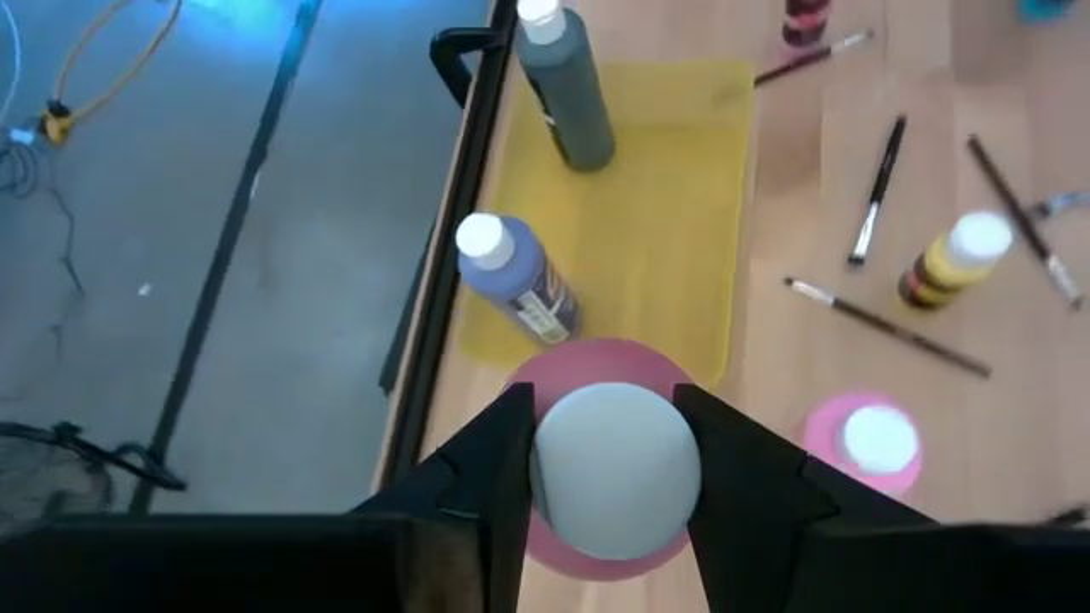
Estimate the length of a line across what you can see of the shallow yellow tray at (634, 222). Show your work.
True span ~ 21.3 cm
Edges: (492, 200), (737, 225)
Span in the image = sqrt((737 - 492)**2 + (225 - 200)**2) = 246 px
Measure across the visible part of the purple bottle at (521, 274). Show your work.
True span ~ 4.1 cm
Edges: (488, 298), (545, 258)
Span in the image = sqrt((545 - 488)**2 + (298 - 258)**2) = 70 px
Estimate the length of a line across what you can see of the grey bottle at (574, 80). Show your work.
True span ~ 4.5 cm
Edges: (536, 90), (597, 75)
Span in the image = sqrt((597 - 536)**2 + (90 - 75)**2) = 63 px
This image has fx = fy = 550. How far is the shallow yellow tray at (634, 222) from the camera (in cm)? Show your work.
Depth = focal length * true span / span in the image = 550 * 21.3 / 246 = 47.6 cm
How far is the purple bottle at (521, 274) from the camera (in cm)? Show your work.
Depth = focal length * true span / span in the image = 550 * 4.1 / 70 = 32.2 cm
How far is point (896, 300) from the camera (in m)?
0.39
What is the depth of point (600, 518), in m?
0.09
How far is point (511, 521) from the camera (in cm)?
7.5
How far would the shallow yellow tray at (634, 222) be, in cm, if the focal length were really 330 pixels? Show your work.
Depth = focal length * true span / span in the image = 330 * 21.3 / 246 = 28.6 cm
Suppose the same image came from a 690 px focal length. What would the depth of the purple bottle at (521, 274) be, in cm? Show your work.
Depth = focal length * true span / span in the image = 690 * 4.1 / 70 = 40.4 cm
